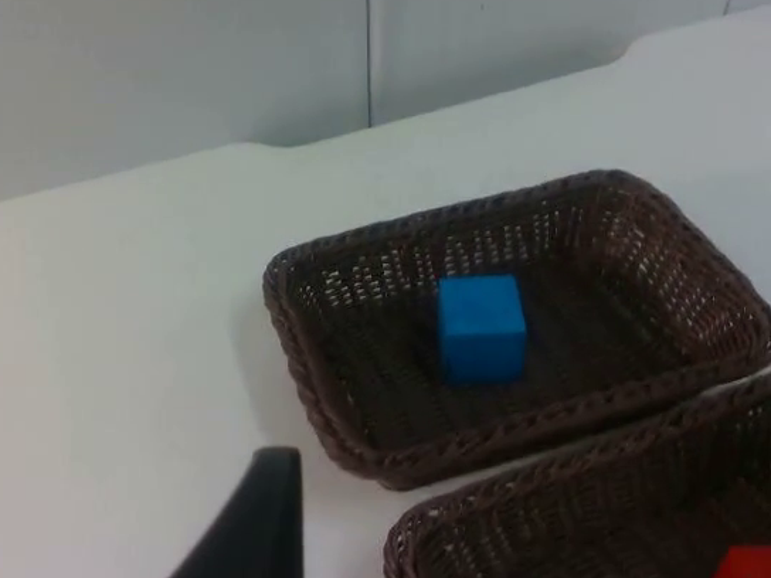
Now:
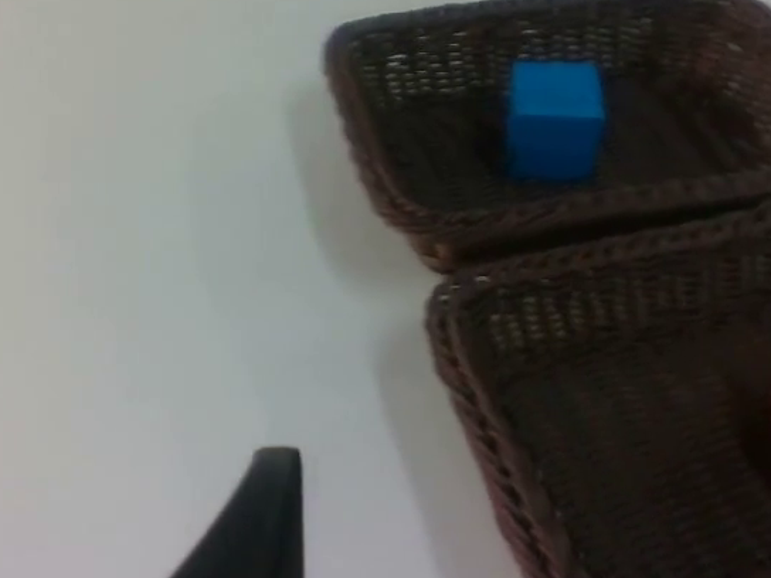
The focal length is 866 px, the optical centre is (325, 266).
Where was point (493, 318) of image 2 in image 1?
[448, 548]
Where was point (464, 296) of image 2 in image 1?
[419, 536]
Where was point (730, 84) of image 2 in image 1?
[638, 266]
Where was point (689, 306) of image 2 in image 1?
[626, 506]
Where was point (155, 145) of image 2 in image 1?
[113, 378]
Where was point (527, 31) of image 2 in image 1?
[450, 238]
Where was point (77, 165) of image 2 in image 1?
[39, 409]
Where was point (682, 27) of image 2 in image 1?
[587, 217]
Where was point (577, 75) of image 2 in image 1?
[497, 287]
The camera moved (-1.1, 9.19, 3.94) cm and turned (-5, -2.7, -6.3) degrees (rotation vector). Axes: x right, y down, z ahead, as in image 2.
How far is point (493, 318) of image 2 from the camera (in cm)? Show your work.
In image 1: (448, 548)
Lens distortion: small
With the camera's turn undone = (448, 548) rotated by (5, 2.7, 6.3) degrees = (459, 482)
Parallax in y = 482 − 318 = 164 px
Pixels from centre = 482 − 266 = 216 px
Depth = (focal length × move down − pixels from centre × move ahead) / parallax = (866 × 9.19 − 216 × 3.94) / 164 = (7958.54 − 851.04) / 164 = 7107.5 / 164 = 43.3 cm
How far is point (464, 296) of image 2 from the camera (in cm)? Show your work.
In image 1: (419, 536)
Lens distortion: small
With the camera's turn undone = (419, 536) rotated by (5, 2.7, 6.3) degrees = (432, 467)
Parallax in y = 467 − 296 = 171 px
Pixels from centre = 467 − 266 = 201 px
Depth = (focal length × move down − pixels from centre × move ahead) / parallax = (866 × 9.19 − 201 × 3.94) / 171 = (7958.54 − 791.94) / 171 = 7166.6 / 171 = 41.9 cm
